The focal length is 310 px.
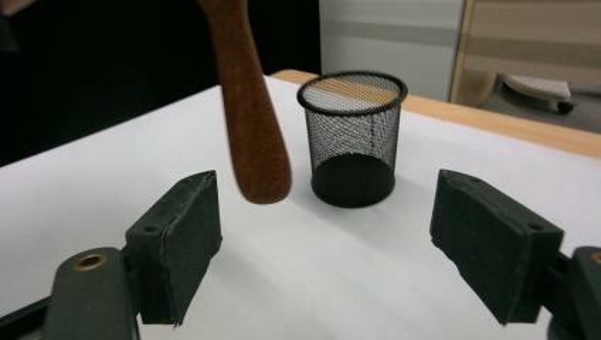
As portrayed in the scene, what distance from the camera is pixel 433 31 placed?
1310 mm

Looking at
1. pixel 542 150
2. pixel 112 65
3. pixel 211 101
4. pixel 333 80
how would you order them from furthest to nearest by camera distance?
pixel 112 65
pixel 211 101
pixel 542 150
pixel 333 80

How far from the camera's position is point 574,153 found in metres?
0.308

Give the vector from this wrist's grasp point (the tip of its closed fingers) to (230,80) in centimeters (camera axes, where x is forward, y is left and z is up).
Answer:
(2.4, 4.0, 4.9)

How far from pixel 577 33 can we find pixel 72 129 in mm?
1658

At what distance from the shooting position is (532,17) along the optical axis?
1.081 metres

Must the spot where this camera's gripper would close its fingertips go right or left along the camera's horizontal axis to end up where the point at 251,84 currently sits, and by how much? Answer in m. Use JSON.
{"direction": "left", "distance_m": 0.030}

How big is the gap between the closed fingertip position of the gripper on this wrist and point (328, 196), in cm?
17.7

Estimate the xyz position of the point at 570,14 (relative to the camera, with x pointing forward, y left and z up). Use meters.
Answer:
(1.012, -0.896, 0.515)

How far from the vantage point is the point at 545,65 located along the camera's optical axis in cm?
112.8

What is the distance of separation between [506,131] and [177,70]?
0.985m

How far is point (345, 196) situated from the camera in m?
0.279

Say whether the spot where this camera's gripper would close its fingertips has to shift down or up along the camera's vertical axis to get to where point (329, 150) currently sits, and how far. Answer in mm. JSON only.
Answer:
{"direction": "up", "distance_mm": 25}

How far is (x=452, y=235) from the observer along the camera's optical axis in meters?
0.089

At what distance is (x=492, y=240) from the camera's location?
73mm

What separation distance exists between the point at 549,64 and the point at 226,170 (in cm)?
131.3

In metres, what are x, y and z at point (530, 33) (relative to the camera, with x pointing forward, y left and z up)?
(1.105, -0.840, 0.499)

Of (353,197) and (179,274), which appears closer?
(179,274)

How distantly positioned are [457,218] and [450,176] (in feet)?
0.042

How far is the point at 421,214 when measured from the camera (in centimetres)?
26.6

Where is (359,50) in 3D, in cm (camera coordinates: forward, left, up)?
(161.9, -31.8, 63.6)

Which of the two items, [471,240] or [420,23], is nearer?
[471,240]

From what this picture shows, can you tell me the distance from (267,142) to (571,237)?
0.244 m

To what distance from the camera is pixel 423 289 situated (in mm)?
210

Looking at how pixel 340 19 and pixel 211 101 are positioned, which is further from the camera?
pixel 340 19

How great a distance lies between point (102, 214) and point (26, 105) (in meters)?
0.805

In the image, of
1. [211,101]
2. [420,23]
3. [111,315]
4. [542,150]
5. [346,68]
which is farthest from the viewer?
[346,68]
